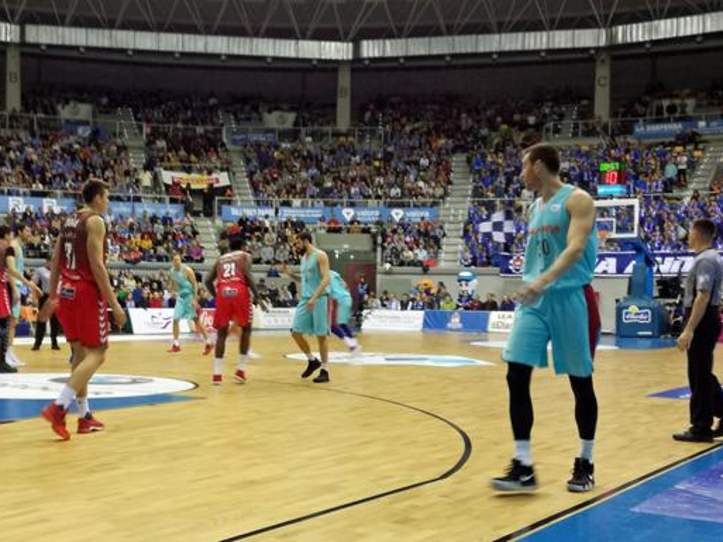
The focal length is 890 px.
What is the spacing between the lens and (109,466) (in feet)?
19.0

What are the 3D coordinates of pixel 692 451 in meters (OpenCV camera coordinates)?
(2.50, 1.36, 6.81)

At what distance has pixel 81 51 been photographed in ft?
135

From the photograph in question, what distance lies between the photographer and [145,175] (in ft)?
121

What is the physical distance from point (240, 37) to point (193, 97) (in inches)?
176

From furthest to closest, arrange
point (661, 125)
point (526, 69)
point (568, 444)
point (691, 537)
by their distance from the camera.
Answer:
1. point (526, 69)
2. point (661, 125)
3. point (568, 444)
4. point (691, 537)

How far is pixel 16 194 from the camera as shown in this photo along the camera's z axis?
103 ft

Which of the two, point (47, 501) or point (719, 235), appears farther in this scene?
point (719, 235)

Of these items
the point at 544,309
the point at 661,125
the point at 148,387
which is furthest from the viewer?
the point at 661,125

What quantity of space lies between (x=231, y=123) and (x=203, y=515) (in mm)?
40743

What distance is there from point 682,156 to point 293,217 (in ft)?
50.9

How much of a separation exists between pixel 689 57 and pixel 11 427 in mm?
41729

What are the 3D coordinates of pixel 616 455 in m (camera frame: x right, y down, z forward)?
(1.87, 1.35, 6.60)

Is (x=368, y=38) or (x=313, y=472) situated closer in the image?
(x=313, y=472)

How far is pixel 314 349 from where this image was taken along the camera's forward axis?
17589 millimetres

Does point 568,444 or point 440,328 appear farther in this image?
point 440,328

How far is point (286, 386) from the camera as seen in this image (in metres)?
11.0

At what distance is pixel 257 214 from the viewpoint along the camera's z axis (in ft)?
116

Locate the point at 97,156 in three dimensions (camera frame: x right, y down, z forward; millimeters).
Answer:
(-11298, -4895, 37840)

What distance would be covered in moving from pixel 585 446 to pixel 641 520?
2.72ft

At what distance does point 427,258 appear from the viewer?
34.1 meters

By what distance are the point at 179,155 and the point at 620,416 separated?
3335 cm

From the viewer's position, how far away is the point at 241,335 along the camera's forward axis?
10934 mm
